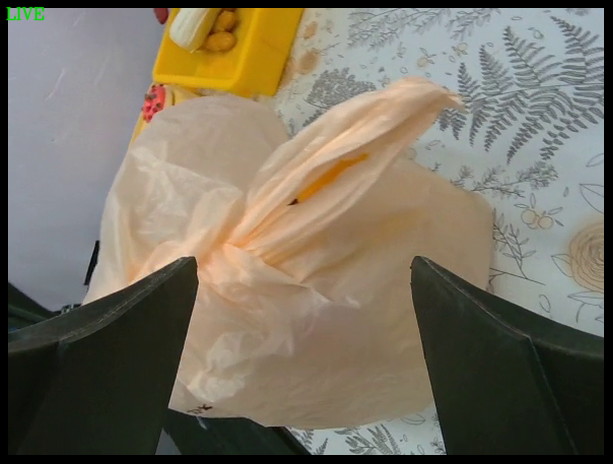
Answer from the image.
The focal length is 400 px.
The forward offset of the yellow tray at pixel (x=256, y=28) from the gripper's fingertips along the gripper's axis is 331 millimetres.
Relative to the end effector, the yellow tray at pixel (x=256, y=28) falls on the left.
